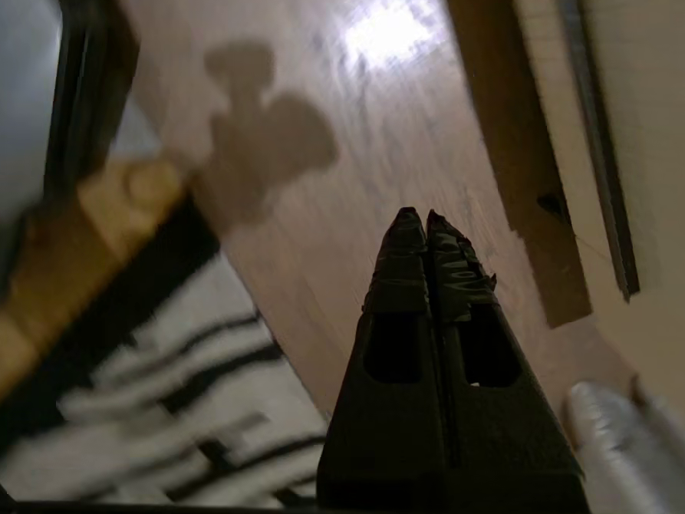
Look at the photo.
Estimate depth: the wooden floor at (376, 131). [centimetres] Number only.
65.1
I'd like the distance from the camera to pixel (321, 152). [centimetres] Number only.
66.4
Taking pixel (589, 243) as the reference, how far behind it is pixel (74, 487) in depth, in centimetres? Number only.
33.8
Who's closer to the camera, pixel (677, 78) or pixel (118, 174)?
pixel (677, 78)
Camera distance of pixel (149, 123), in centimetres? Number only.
65.2
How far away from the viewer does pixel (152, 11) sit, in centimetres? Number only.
60.0
